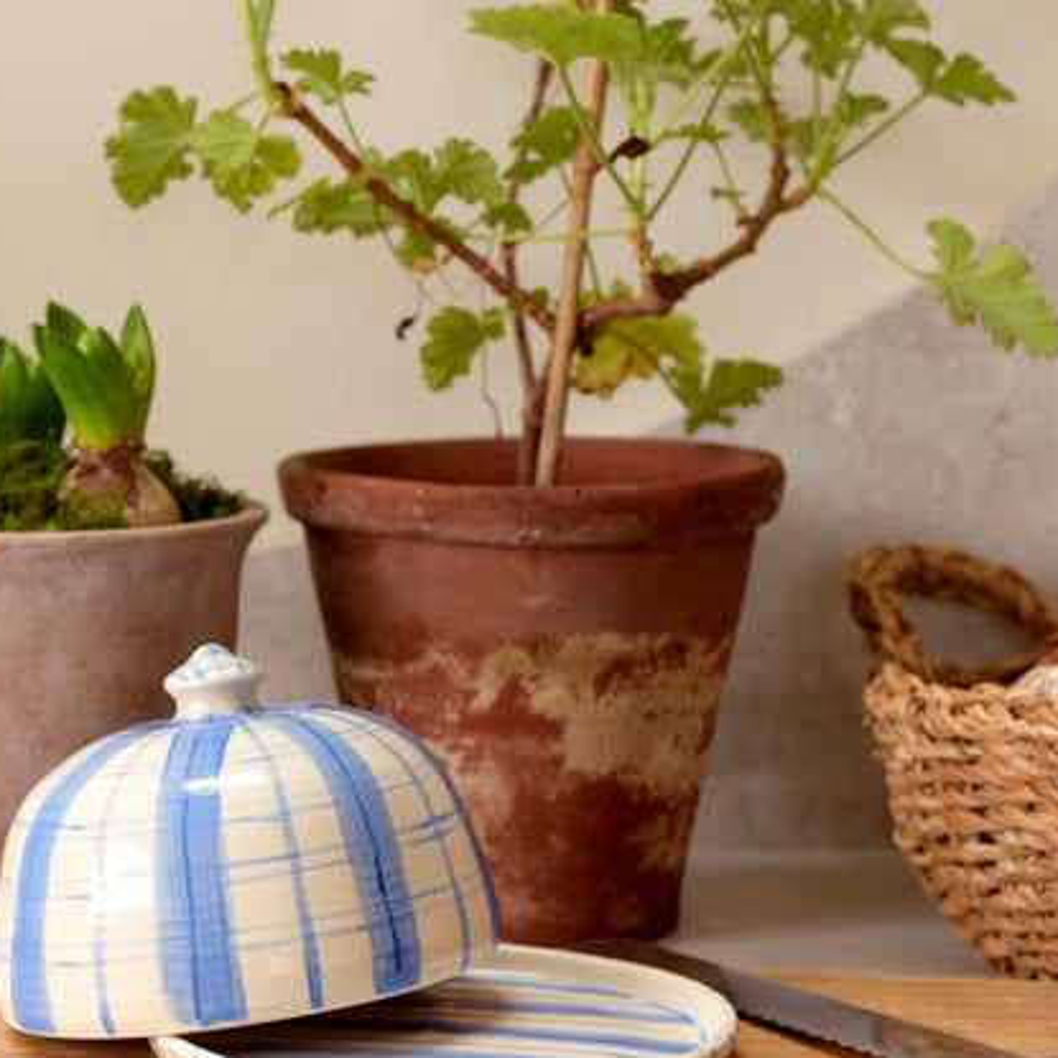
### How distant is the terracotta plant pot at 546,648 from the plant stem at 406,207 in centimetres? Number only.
14.5

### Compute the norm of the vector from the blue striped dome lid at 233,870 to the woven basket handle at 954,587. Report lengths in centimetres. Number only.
38.9

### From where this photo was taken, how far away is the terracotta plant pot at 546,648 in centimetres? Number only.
88.5

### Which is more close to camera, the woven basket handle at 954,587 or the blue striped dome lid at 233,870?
blue striped dome lid

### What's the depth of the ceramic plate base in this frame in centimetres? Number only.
75.0

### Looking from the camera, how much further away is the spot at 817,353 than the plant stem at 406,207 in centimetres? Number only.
15.3

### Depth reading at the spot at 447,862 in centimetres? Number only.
74.2

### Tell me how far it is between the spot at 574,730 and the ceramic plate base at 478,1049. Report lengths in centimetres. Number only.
16.9

